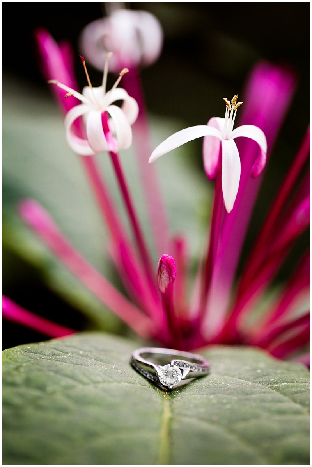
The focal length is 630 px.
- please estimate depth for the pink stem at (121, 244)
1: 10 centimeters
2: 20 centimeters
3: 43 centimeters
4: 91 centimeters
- 2: 20 centimeters
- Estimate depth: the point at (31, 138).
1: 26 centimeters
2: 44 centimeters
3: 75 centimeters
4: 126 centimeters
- 1: 26 centimeters
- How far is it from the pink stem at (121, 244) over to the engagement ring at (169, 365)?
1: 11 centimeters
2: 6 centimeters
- 2: 6 centimeters
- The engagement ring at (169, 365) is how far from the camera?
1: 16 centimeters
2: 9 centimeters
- 1: 16 centimeters
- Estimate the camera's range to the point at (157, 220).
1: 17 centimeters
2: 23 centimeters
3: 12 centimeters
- 2: 23 centimeters
